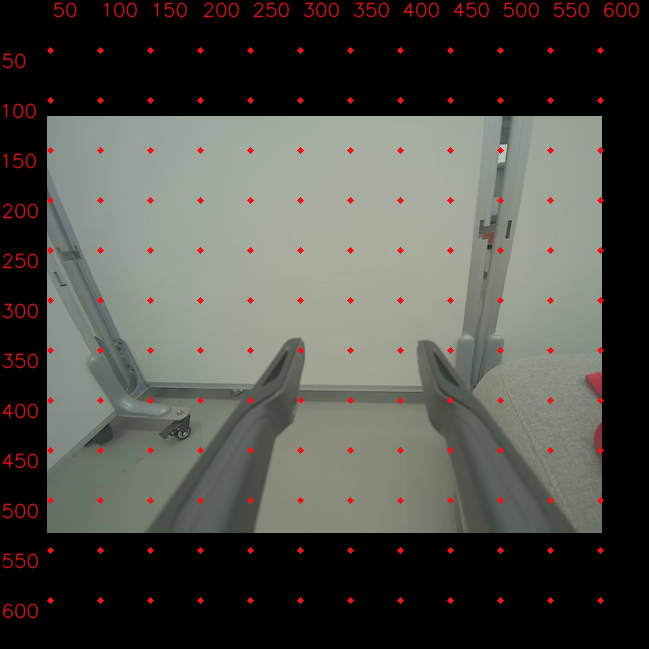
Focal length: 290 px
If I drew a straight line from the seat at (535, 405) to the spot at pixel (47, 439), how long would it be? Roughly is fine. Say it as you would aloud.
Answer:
Thirty-six inches
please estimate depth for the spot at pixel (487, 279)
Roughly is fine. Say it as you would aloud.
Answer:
Twenty-three inches
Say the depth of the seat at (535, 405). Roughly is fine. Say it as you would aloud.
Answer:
Twelve inches
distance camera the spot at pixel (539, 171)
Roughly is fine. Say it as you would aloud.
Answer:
Eighteen inches
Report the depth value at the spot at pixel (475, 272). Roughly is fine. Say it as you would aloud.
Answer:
Twenty-three inches
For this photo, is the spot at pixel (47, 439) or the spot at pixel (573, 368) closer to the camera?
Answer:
The spot at pixel (573, 368)
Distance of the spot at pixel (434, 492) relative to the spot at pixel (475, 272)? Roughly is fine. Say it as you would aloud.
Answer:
Eighteen inches
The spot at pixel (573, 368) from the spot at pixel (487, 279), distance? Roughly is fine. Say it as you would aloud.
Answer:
Twelve inches
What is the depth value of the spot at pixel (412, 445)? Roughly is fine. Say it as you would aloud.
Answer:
Twenty-six inches
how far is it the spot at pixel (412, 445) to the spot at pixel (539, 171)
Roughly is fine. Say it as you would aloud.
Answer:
Twenty-four inches
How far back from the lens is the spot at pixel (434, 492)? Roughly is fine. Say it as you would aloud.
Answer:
Twenty-one inches
